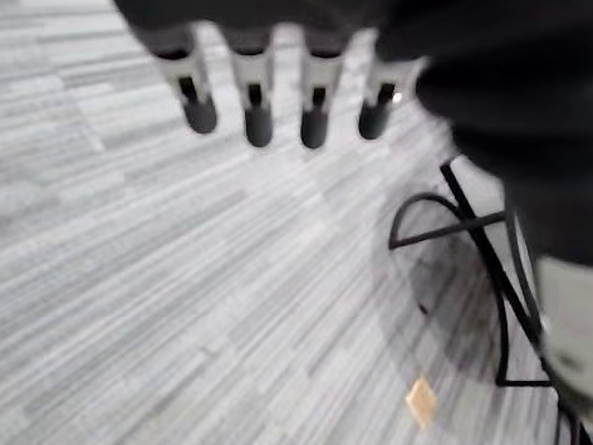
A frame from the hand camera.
(1) How far from the camera would you say pixel [314, 49] is in mm? No need to be exact. Use a full sentence.
Solution: Measured from the camera, pixel [314, 49] is 103 mm away.
(2) How far from the camera would you say pixel [406, 283] is in mm? No need to be exact. Use a full sentence.
Solution: Measured from the camera, pixel [406, 283] is 1136 mm away.
(3) How far from the camera would you say pixel [251, 250] is in mm? No need to be exact. Use a full sentence.
Solution: Measured from the camera, pixel [251, 250] is 760 mm away.
(4) How far from the camera would you say pixel [554, 262] is in mm? No need to be exact. Use a full sentence.
Solution: Measured from the camera, pixel [554, 262] is 79 mm away.
(5) How far from the camera would you say pixel [415, 317] is in mm? No need to be exact. Use a full sentence.
Solution: Measured from the camera, pixel [415, 317] is 1113 mm away.
(6) How far from the camera would you say pixel [166, 277] is in mm? No need to be exact. Use a full sentence.
Solution: Measured from the camera, pixel [166, 277] is 615 mm away.
